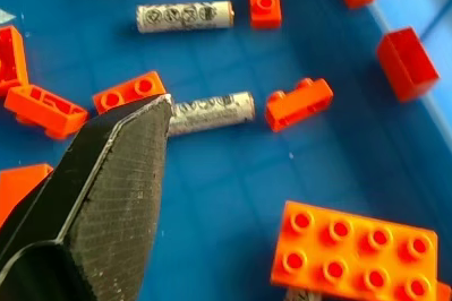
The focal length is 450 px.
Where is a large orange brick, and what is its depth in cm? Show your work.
Position in the image: (356, 252)
Edges: (278, 242), (436, 275)
Size in pixels = √((436 - 278)² + (275 - 242)²) = 161 px
True size ≈ 5.9 cm
Distance from the camera = focal length · true size / size in pixels = 450 · 5.9 / 161 = 16.5 cm
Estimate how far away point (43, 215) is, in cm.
5.9
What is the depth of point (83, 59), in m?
0.216
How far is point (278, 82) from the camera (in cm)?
22.0
